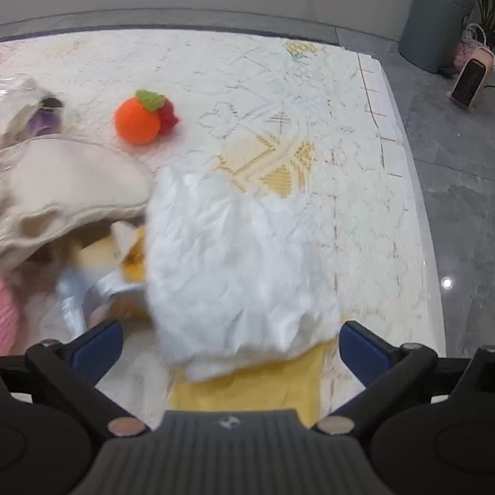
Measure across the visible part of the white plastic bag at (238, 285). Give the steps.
True span ~ 11.1 cm
Edges: (211, 175), (257, 363)
Apparent span = sqrt((257 - 211)**2 + (363 - 175)**2) = 194 px
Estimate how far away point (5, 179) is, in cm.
21.0
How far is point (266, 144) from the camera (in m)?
0.299
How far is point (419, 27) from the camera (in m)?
1.086
